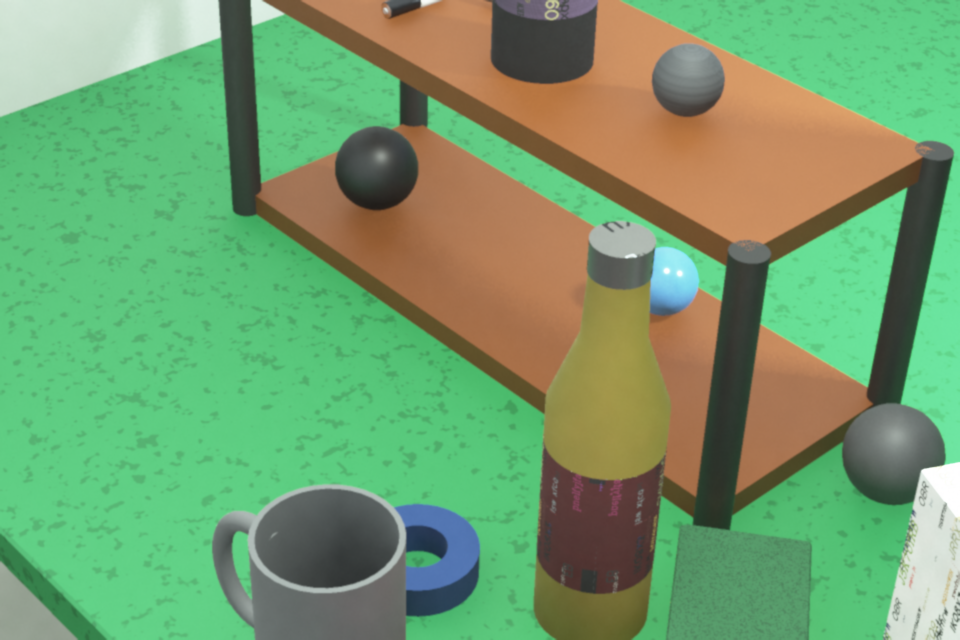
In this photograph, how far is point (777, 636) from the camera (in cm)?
86.2

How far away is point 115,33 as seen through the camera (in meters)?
1.356

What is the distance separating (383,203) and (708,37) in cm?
40.8

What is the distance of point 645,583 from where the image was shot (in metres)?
0.885

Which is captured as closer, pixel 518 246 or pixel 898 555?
pixel 898 555

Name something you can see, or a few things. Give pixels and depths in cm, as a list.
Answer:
- mug [318, 556]: 85.3 cm

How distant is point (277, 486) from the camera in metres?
0.989

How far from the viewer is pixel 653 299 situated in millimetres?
1082

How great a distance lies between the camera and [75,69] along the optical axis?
134.5 centimetres

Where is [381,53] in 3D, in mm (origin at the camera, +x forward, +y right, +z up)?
(1029, -58, 157)

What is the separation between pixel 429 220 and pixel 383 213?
32 mm

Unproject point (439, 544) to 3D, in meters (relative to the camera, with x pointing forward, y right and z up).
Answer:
(0.940, -0.022, -0.120)

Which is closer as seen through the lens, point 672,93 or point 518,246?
point 672,93

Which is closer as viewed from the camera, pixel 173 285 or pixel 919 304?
pixel 919 304

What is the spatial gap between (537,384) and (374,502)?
0.241 meters

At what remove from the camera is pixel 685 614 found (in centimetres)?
87.3

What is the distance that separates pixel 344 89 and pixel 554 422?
60.2 centimetres

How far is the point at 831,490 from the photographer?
0.998 meters
